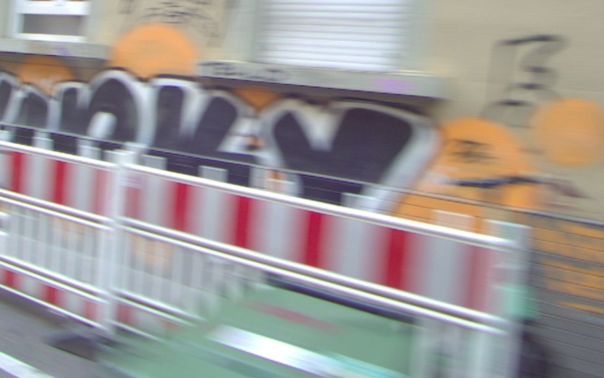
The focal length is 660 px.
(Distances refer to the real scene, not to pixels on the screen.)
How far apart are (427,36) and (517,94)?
668 mm

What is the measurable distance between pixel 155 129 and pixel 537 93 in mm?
2921

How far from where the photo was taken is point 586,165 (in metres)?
4.06

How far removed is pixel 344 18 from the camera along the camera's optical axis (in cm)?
489

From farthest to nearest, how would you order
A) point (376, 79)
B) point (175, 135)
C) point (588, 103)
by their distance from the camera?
point (175, 135)
point (376, 79)
point (588, 103)

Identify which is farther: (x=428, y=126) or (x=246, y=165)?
(x=246, y=165)

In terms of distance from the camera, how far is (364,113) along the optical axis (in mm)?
4617

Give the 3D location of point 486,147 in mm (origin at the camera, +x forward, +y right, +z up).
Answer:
(4233, 1114, 254)

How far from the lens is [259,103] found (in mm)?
4993

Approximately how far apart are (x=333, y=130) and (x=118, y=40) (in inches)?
85.3

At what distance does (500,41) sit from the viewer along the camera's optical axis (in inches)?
167

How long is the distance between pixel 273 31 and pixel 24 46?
2.49 m

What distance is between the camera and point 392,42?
4725 mm

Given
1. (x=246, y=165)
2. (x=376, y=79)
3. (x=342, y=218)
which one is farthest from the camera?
(x=246, y=165)

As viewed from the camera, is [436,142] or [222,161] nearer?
[436,142]

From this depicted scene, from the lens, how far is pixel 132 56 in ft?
18.1

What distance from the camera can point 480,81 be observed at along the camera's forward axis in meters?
4.29

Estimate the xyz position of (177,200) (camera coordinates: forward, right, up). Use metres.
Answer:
(3.44, -0.66, -0.06)

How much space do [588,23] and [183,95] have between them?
2900 mm

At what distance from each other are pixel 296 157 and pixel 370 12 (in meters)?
1.14

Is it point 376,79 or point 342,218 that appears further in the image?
point 376,79

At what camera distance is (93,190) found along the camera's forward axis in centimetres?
362

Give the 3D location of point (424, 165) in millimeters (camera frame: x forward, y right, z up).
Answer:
(4487, 786, 160)
